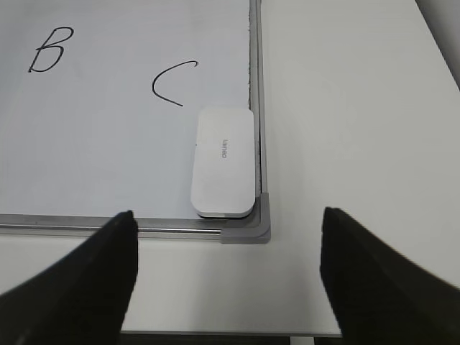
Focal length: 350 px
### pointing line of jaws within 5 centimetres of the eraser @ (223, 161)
No.

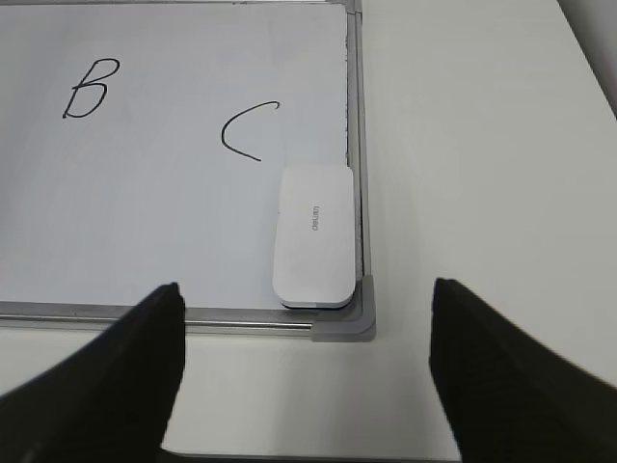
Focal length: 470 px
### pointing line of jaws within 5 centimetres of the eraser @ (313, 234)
No.

